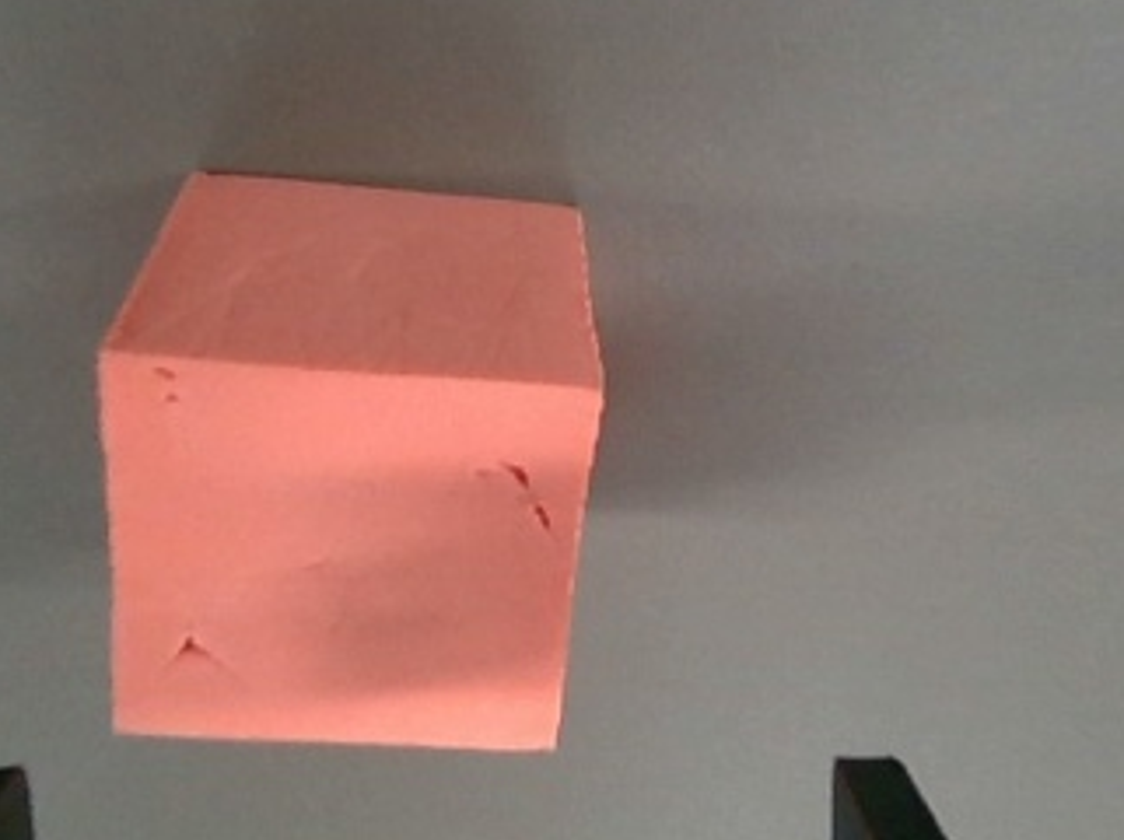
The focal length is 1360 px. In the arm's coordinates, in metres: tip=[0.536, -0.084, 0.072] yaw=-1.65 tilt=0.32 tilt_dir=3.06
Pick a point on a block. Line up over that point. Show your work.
Block: at (348, 463)
Spot straight below the gripper: (444, 623)
Gap right in the picture ~ -0.012 m
Gap up in the picture ~ 0.026 m
Picture right, in the arm's axes = (cos(yaw), sin(yaw)) = (cos(-1.65), sin(-1.65)) = (-0.079, -0.997)
Picture up, in the arm's axes = (-sin(yaw), cos(yaw)) = (0.997, -0.079)
Move = gap right * picture right + gap up * picture up = -0.012 * (-0.079, -0.997) + 0.026 * (0.997, -0.079) = (0.027, 0.010) m
Target = tip + move = (0.536, -0.084) + (0.027, 0.010) = (0.563, -0.074) m
Length of the move = sqrt(0.027**2 + 0.010**2) = 0.029 m
Lined up to begin with (within 0.02 m)? 0.029 >= 0.02, so no
